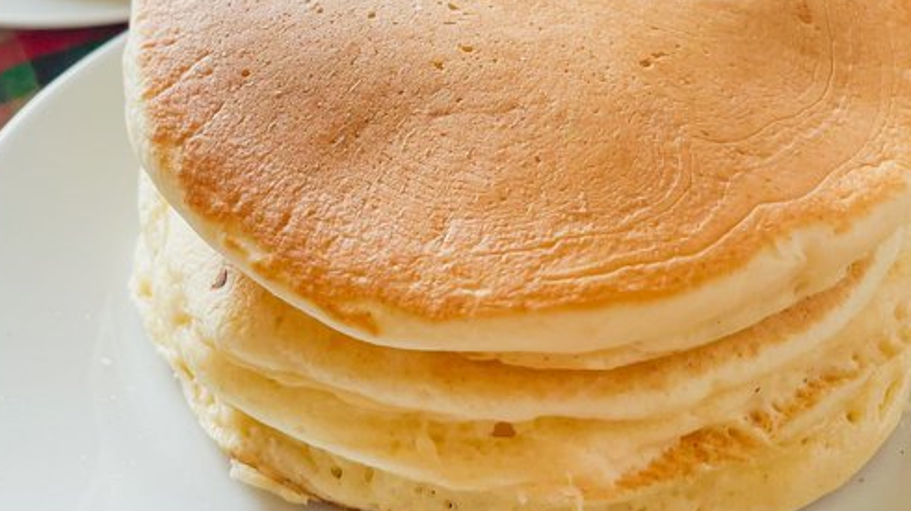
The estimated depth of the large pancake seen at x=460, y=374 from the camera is 318 millimetres.
